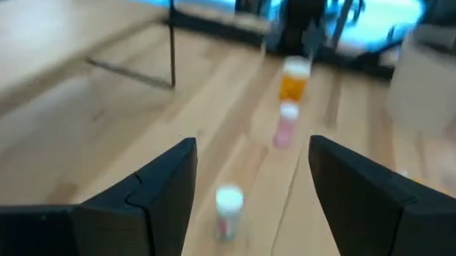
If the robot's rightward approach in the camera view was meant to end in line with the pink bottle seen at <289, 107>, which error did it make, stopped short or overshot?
stopped short
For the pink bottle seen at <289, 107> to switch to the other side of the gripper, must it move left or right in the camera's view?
left
